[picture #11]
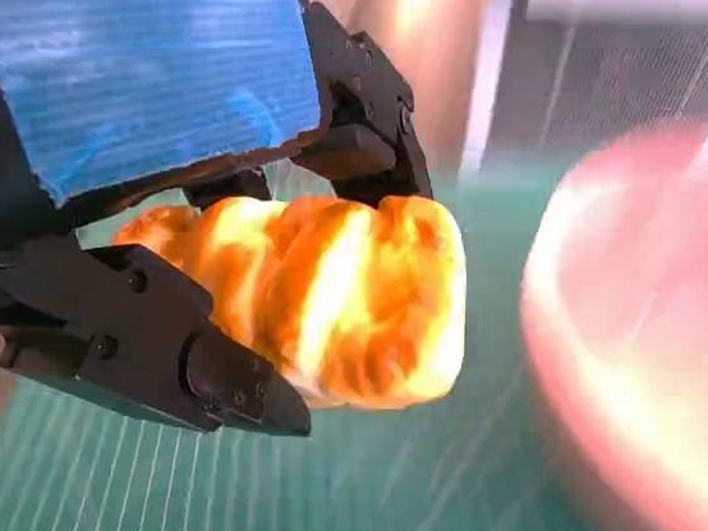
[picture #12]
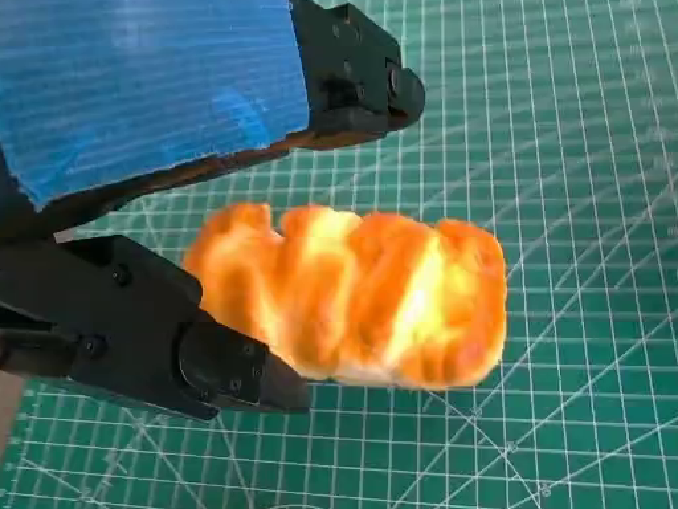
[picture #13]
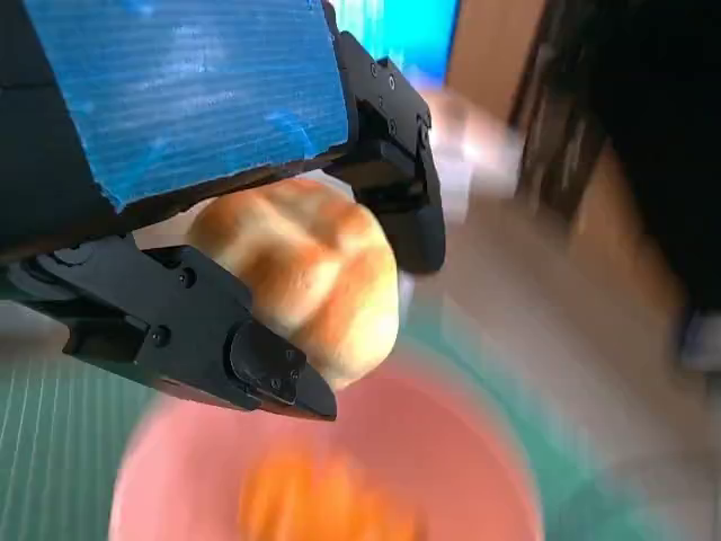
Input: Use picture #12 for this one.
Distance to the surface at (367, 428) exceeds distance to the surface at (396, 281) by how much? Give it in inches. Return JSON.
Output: {"value_in": 1.1}
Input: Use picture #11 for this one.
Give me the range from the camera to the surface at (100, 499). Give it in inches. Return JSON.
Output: {"value_in": 8.6}
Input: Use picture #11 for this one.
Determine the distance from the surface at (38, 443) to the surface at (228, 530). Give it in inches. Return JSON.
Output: {"value_in": 4.3}
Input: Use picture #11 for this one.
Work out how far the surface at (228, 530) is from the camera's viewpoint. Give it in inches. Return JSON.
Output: {"value_in": 8.3}
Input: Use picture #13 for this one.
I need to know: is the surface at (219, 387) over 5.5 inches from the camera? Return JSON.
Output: {"value": false}
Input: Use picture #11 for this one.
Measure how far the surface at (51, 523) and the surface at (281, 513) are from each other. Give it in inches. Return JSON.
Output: {"value_in": 4.0}
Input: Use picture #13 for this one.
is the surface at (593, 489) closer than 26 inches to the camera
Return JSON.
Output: {"value": true}
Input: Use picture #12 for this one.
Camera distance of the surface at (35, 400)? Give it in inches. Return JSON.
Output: {"value_in": 8.1}
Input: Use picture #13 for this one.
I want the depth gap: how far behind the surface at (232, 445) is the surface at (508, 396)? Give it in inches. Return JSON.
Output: {"value_in": 6.0}
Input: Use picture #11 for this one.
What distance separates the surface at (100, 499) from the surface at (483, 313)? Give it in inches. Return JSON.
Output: {"value_in": 8.7}
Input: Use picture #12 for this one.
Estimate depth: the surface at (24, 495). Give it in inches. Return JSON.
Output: {"value_in": 7.4}
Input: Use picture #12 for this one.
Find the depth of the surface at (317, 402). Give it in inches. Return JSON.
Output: {"value_in": 7.3}
